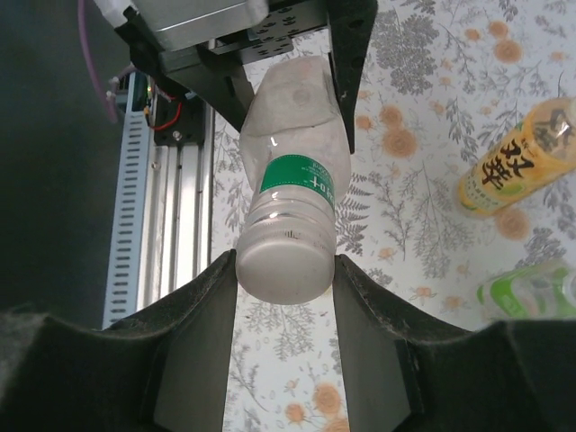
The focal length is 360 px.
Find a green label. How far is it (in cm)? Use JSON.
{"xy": [297, 170], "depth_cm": 16.6}
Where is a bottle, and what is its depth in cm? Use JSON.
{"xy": [294, 152], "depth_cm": 18.3}
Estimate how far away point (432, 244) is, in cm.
43.7
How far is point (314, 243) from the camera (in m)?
0.13
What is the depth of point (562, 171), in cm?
29.5
